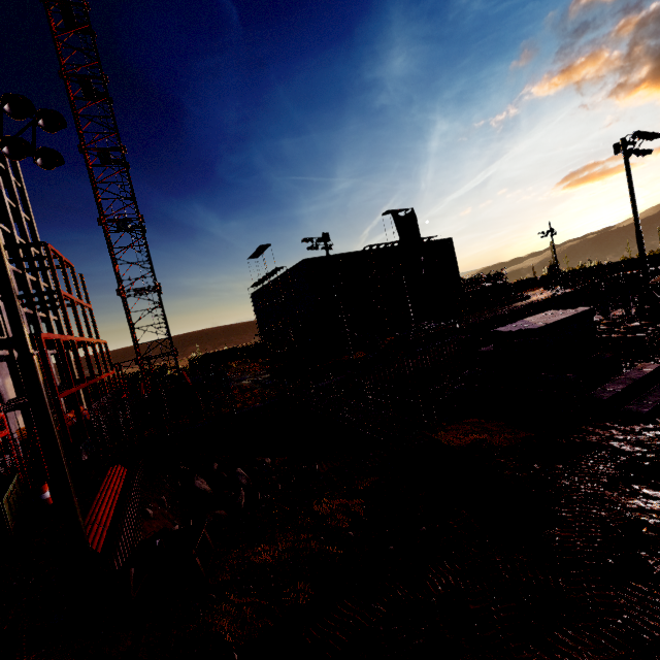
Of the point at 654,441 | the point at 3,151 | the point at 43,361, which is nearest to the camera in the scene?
the point at 3,151

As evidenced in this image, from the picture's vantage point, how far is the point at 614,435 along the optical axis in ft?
30.8

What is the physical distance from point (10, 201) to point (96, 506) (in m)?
39.8

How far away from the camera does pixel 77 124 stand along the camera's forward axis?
22.5 meters

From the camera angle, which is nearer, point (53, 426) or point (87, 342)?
point (53, 426)

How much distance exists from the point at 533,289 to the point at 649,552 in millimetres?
72084

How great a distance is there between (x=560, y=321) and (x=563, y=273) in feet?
167

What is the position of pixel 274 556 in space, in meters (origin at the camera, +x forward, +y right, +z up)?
(7.66, -1.28, -5.25)

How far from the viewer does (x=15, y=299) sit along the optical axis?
7254 mm

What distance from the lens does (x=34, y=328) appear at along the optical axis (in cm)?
3256

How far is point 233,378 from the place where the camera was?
126 feet

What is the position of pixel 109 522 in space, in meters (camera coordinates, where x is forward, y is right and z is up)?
(10.38, -6.93, -6.05)

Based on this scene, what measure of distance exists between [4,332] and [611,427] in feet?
121

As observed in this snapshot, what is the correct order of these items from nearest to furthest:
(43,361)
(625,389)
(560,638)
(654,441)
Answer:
(560,638) → (654,441) → (625,389) → (43,361)

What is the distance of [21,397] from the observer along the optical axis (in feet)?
78.4

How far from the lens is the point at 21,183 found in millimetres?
38875

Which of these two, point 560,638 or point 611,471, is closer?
point 560,638

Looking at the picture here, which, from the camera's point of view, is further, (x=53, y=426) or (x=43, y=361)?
(x=43, y=361)

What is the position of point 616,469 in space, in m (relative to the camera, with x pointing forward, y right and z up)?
(8.08, 7.01, -3.42)

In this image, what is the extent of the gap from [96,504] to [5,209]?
119 ft

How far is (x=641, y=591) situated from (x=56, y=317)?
51306mm

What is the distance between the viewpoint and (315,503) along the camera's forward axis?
9.45m

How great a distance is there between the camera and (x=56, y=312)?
130 feet
